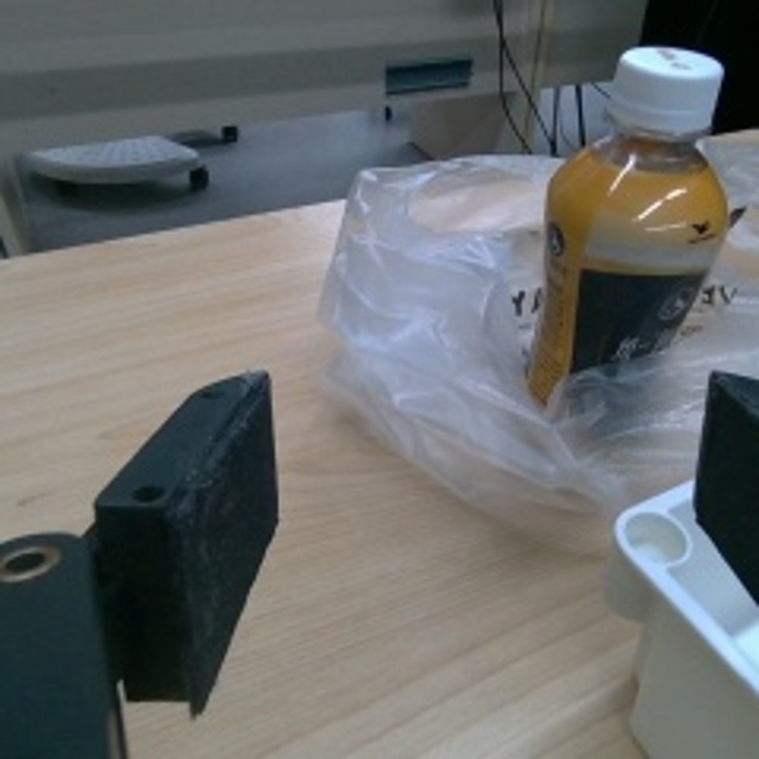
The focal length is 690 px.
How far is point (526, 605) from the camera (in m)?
0.245
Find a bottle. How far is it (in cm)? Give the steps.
Pixel: (627, 222)
Opposite edges: (546, 219), (723, 238)
Apparent span = sqrt((723 - 546)**2 + (238 - 219)**2) = 178 px
Real span ~ 5.4 cm
Depth = focal length * real span / apparent span = 690 * 5.4 / 178 = 20.9 cm
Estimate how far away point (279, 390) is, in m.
0.329
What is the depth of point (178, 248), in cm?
43.1
